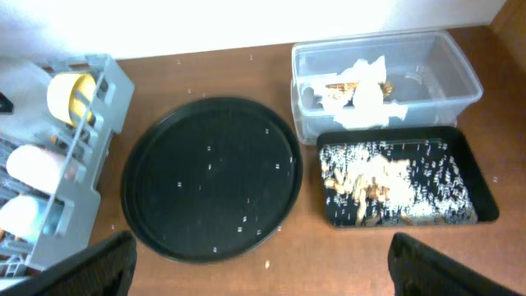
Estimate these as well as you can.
Lining my fingers up with the black rectangular tray located at column 340, row 213 takes a sideways move of 13.9 centimetres right.
The gripper's remaining advance to be level with the black rectangular tray located at column 340, row 213 is 31.0 centimetres.
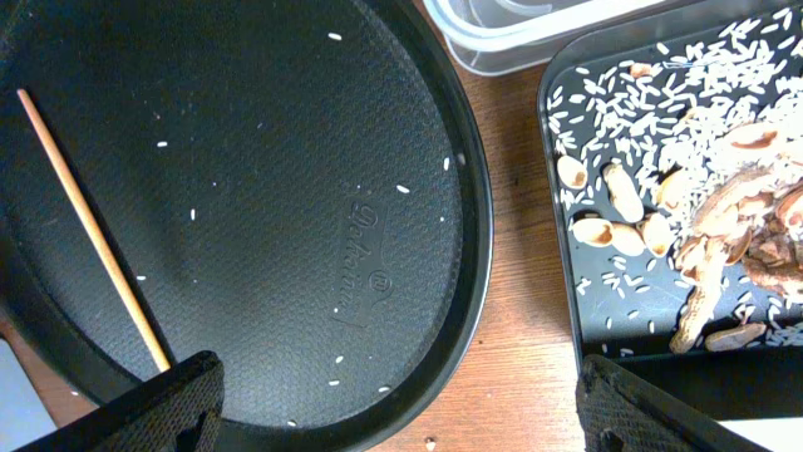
Lining my fingers up with the black rectangular tray located at column 737, row 384 takes a sideways move of 17.2 centimetres right.
The gripper's remaining advance to be level with the black rectangular tray located at column 737, row 384 is 8.2 centimetres.
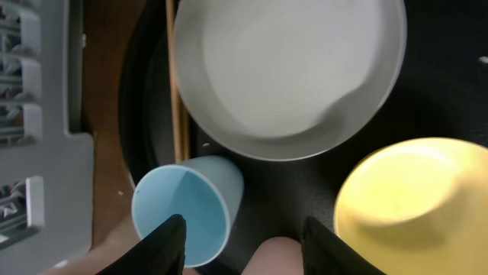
Lining my fingers up with the round tray located at column 436, row 105 takes a sideways move of 15.4 centimetres right.
The gripper's remaining advance to be level with the round tray located at column 436, row 105 is 11.6 centimetres.
